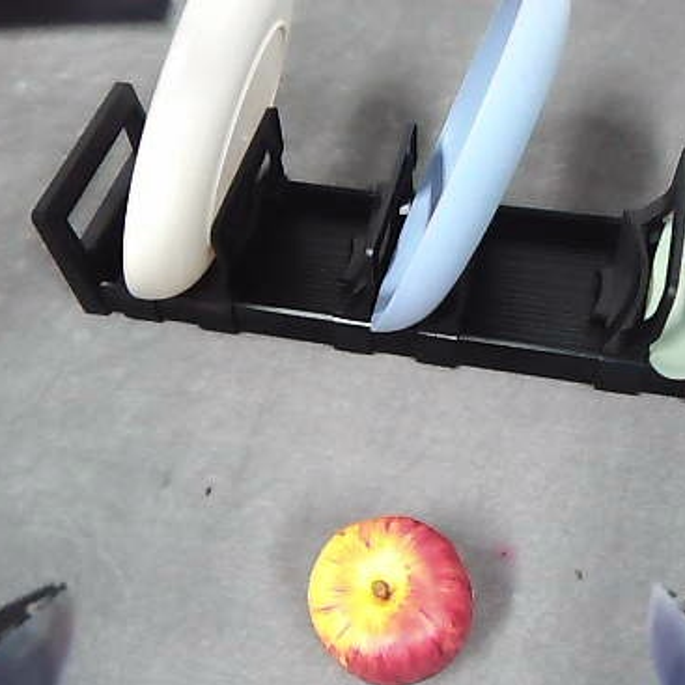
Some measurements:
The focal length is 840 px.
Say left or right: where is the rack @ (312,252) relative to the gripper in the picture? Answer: left
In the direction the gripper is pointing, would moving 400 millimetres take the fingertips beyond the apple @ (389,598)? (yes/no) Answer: yes
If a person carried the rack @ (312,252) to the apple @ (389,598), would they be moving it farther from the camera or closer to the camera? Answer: closer
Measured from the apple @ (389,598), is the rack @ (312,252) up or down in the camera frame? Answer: up
